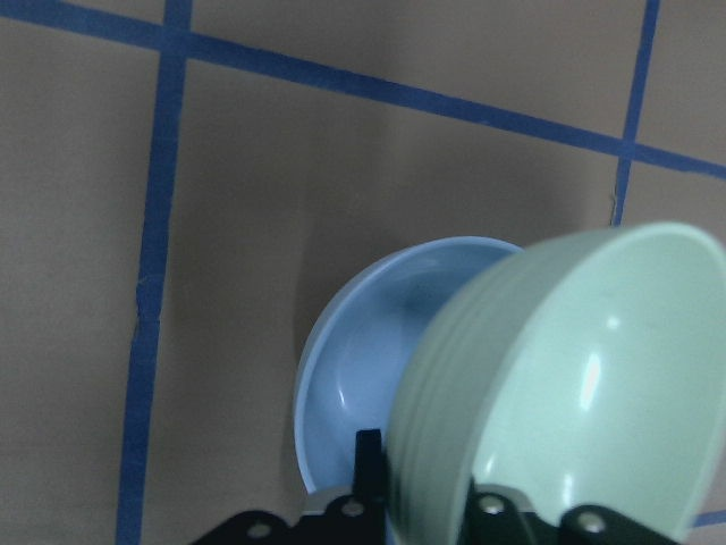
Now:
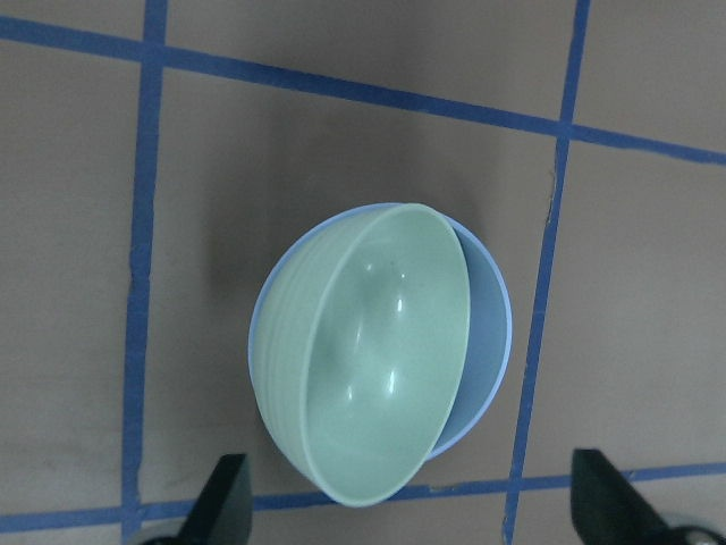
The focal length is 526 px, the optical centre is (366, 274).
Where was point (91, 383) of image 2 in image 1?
[81, 449]
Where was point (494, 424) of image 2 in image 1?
hidden
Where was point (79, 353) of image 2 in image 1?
[68, 413]
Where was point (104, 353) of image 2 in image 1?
[100, 412]
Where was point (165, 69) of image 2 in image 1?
[189, 61]
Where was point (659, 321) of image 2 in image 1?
hidden
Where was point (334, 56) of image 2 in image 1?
[387, 55]
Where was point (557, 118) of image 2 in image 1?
[620, 136]
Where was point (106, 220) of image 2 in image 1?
[107, 246]
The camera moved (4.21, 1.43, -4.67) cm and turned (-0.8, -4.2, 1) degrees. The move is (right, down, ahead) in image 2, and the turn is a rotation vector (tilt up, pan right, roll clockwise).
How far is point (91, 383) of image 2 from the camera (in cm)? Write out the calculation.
Same point in image 1: (81, 449)
Lens distortion: small
With the camera's turn undone = (81, 449) rotated by (0.8, 4.2, -1) degrees = (133, 439)
Parallax in y = 439 - 383 = 56 px
Pixels from centre = 439 - 274 = 165 px
Depth = (focal length * move down - pixels from centre * move ahead) / parallax = (526 * 1.43 - 165 * (-4.67)) / 56 = (752.18 - (-770.55)) / 56 = 1522.73 / 56 = 27.2 cm
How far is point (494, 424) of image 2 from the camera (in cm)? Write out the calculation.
Same point in image 1: hidden, so can't triangulate
Depth by eye ~ 34.7 cm
